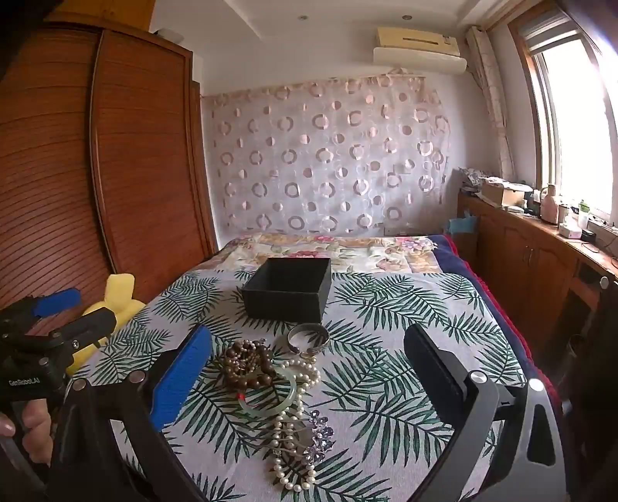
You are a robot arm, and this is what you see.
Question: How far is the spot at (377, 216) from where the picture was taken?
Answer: 214 centimeters

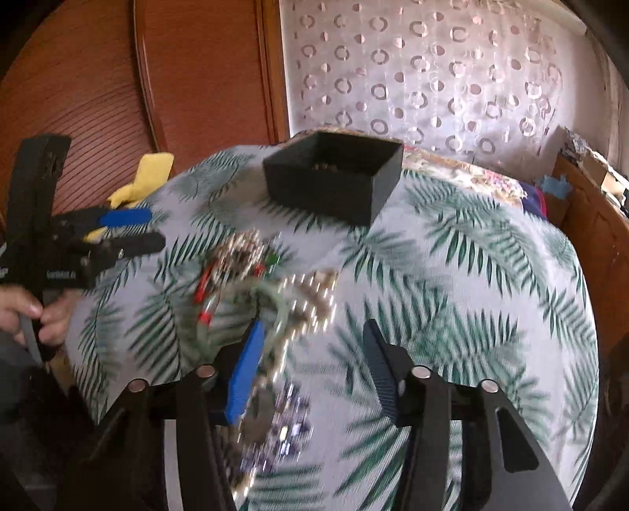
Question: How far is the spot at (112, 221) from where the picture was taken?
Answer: 18 centimeters

